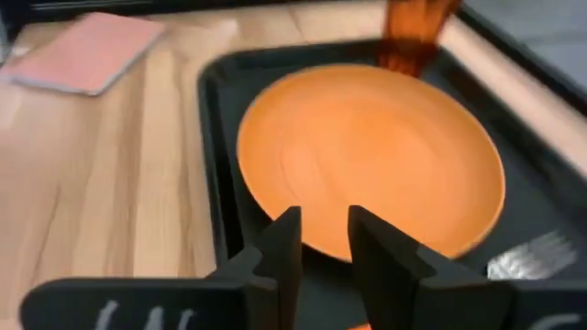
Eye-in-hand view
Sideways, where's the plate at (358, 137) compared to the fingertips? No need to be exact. 59 mm right
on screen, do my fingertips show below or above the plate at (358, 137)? below
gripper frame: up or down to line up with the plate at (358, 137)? down
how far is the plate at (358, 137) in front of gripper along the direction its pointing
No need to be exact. 224 mm
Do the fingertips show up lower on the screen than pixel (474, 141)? yes
